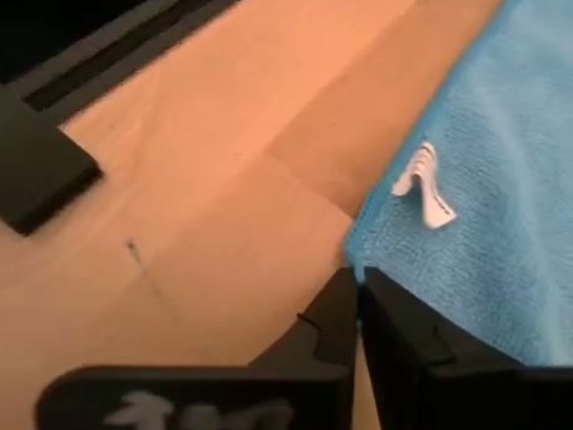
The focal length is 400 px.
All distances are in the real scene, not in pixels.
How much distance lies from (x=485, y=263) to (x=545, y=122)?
0.070 meters

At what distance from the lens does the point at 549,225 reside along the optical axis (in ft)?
0.433

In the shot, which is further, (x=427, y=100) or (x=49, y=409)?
(x=427, y=100)

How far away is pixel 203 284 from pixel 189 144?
42mm

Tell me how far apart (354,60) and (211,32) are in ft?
0.167

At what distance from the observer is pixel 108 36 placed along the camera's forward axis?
12.7cm

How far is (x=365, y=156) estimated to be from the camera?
13.0 centimetres

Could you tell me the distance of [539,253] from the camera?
0.124 meters

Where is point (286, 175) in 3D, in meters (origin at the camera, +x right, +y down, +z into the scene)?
(0.000, -0.012, 0.122)

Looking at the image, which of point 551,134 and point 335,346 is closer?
point 335,346

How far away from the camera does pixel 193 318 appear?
103 millimetres

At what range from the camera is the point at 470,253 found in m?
0.120

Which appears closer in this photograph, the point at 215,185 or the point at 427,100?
the point at 215,185

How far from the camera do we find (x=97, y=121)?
0.117 meters

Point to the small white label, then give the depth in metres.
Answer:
[425, 191], 0.121 metres

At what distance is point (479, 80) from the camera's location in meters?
0.145

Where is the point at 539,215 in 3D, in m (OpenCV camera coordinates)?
(0.089, 0.000, 0.132)

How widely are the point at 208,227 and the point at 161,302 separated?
0.023 m
